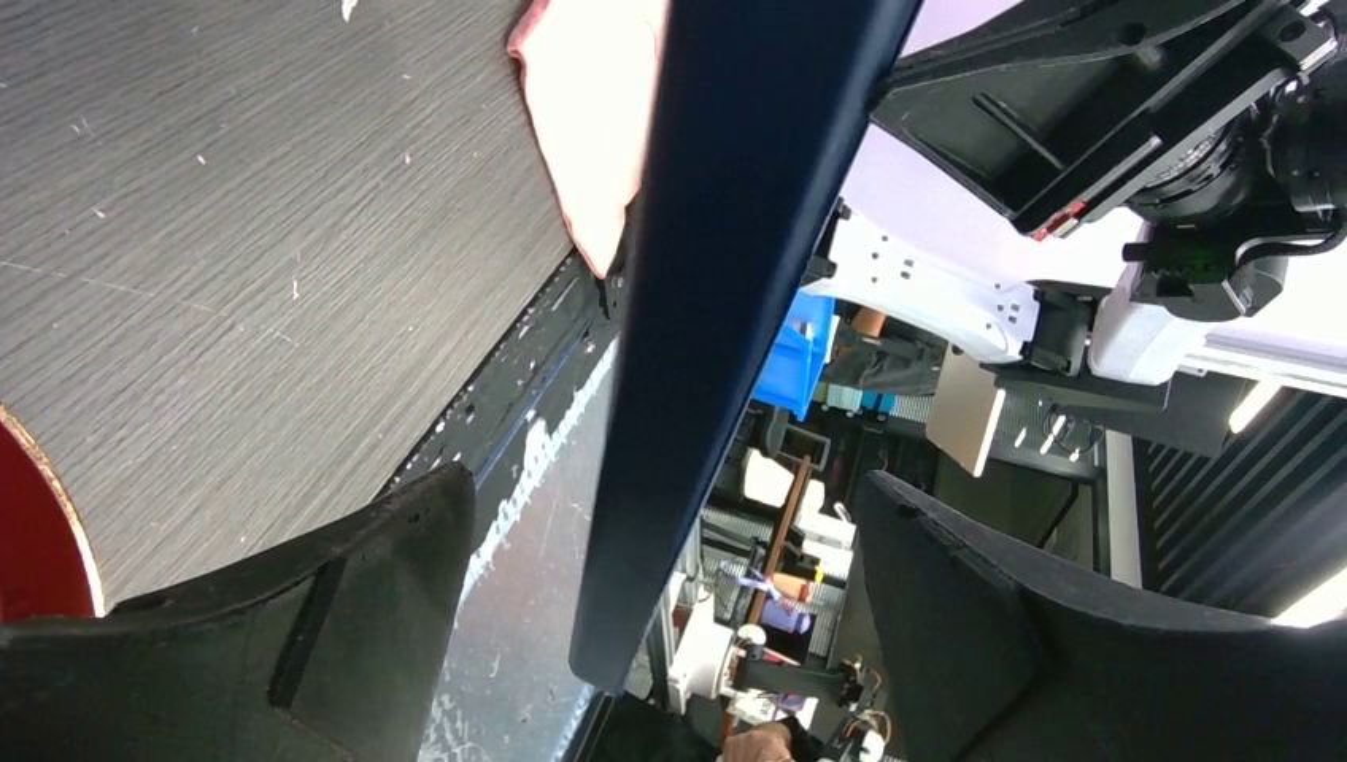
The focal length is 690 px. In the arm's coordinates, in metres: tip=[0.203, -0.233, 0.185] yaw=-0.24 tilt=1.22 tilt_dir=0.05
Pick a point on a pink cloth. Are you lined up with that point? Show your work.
Pink cloth: pixel (586, 43)
Where the gripper would land if it went straight down: (111, 328)
Offset right in the picture ≈ 0.301 m
Offset up in the picture ≈ 0.037 m
Picture right, in the arm's axes = (cos(yaw), sin(yaw)) = (cos(-0.24), sin(-0.24)) = (0.971, -0.238)
Picture up, in the arm's axes = (-sin(yaw), cos(yaw)) = (0.238, 0.971)
Move = offset right × picture right + offset up × picture up = 0.301 × (0.971, -0.238) + 0.037 × (0.238, 0.971) = (0.301, -0.036) m
New position = tip + move = (0.203, -0.233) + (0.301, -0.036) = (0.504, -0.269) m
Distance to move = √(0.301² + (-0.036)²) = 0.303 m
Lined up (within 0.02 m)? 0.303 ≥ 0.02, so no
